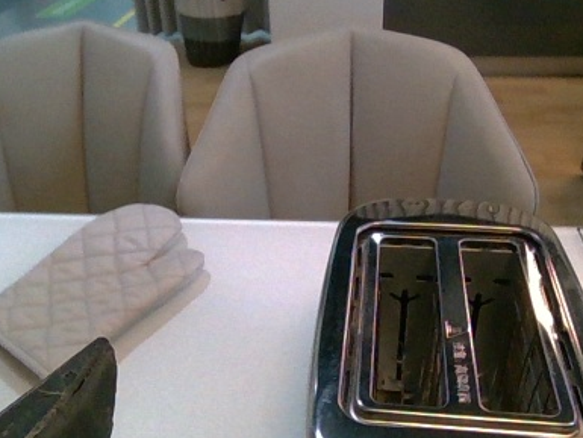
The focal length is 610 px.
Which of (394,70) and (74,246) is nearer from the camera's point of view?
(74,246)

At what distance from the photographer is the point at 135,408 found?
1.737 feet

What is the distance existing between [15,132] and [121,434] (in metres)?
0.67

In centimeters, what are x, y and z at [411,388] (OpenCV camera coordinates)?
(9.4, 13.4, 47.0)

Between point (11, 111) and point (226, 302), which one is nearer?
point (226, 302)

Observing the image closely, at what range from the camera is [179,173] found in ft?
2.87

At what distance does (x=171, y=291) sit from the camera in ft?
2.08

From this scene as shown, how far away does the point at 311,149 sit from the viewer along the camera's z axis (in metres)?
0.91

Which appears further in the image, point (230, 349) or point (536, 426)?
point (230, 349)

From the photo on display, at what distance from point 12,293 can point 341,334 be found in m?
0.42

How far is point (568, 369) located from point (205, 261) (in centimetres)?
47.4

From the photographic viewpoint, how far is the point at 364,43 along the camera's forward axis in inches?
34.71

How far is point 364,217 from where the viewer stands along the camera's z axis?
0.42m

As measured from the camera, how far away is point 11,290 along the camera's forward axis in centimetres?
61.9

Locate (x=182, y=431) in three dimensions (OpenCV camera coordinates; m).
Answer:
(-0.092, 0.179, 0.508)

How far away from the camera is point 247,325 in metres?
0.61

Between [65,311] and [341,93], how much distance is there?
0.50 metres

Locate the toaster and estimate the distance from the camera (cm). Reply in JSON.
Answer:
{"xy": [467, 375], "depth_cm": 29.9}
